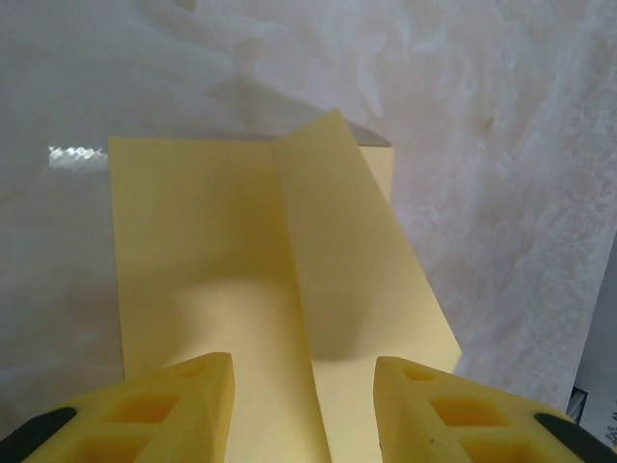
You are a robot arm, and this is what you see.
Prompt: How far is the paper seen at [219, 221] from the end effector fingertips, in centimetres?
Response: Something like 4.4 centimetres.

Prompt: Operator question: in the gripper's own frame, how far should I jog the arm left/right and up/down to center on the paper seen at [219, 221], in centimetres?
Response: Move 2.2 centimetres to the left and 3.2 centimetres up.

